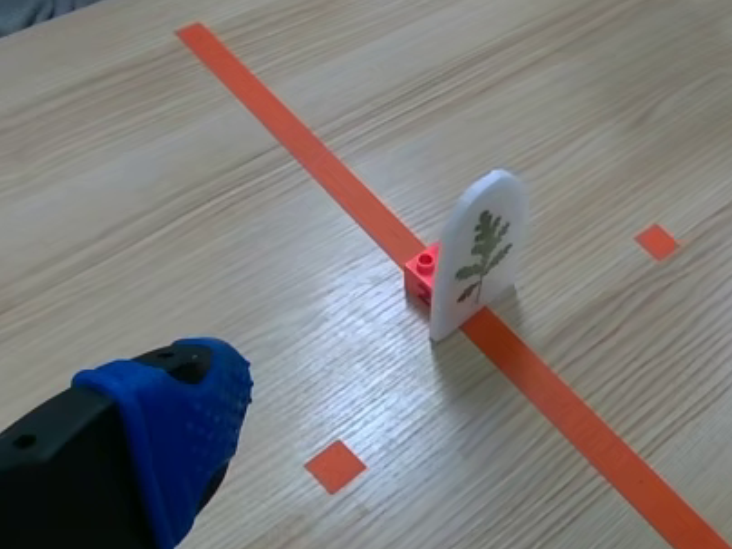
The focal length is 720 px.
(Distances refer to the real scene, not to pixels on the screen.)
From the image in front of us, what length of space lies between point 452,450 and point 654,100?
28.4cm

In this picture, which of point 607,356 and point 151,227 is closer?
point 607,356

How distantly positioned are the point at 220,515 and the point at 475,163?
247 mm

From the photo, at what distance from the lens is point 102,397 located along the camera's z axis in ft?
0.290

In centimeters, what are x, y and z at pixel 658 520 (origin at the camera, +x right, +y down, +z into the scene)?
(12.8, 10.8, 29.1)

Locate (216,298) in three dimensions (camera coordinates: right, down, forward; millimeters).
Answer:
(-76, 13, 379)

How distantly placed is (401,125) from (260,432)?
21.8cm

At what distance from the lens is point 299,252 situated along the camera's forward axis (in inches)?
15.55

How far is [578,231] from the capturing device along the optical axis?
395mm

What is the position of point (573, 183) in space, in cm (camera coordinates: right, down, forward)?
(12.3, -5.4, 41.7)

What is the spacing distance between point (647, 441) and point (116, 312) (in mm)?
270

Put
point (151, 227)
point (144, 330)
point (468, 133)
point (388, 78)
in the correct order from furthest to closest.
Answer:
point (388, 78), point (468, 133), point (151, 227), point (144, 330)

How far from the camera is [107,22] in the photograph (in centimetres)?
52.9

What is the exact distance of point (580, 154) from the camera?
432 millimetres

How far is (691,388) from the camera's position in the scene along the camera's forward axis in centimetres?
33.0

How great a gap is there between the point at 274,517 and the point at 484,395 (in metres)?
0.111

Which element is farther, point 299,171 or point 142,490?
point 299,171

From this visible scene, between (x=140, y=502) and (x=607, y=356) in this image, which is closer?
(x=140, y=502)

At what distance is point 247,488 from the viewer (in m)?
0.314

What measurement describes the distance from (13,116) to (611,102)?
0.375 meters

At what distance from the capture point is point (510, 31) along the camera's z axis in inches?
20.05

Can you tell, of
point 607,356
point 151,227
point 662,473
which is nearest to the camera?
point 662,473

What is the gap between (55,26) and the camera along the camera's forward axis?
0.528 m
